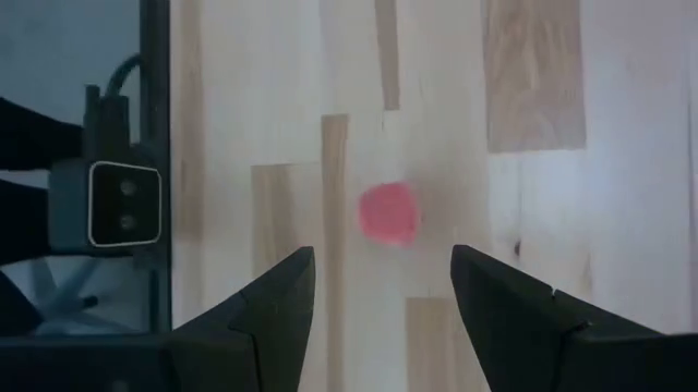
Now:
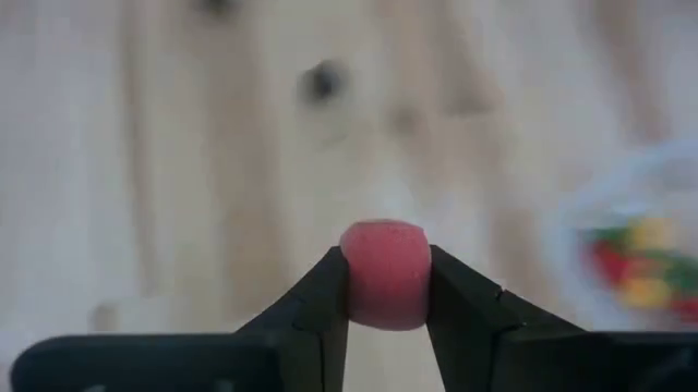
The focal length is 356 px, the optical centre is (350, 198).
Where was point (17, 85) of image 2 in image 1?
out of view
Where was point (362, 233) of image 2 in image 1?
moved
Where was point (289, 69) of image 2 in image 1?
out of view
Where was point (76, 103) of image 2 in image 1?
out of view
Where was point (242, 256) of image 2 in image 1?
[515, 71]
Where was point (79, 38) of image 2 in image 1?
out of view
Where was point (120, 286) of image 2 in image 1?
[358, 96]
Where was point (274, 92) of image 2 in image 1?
out of view
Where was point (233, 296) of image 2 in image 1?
[498, 120]
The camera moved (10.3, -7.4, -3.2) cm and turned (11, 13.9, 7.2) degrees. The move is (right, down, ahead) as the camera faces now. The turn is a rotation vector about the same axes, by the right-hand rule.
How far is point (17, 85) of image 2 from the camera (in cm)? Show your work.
Same point in image 1: out of view, so can't triangulate
Estimated depth ≈ 26.0 cm
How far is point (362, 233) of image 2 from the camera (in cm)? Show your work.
Same point in image 1: it moved, so can't triangulate
Estimated depth ≈ 9.5 cm
